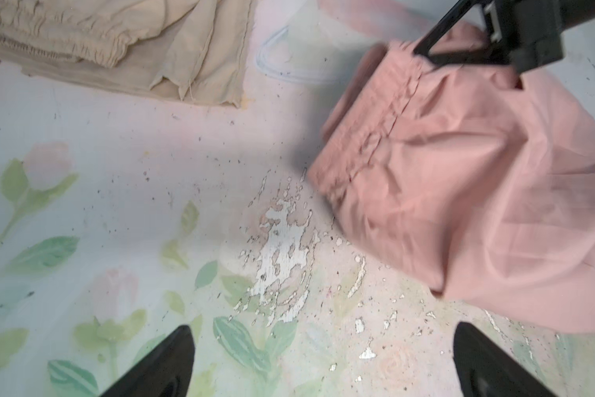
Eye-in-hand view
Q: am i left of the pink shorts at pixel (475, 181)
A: Yes.
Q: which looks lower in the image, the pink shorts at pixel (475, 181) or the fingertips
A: The fingertips.
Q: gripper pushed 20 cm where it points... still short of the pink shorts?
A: No.
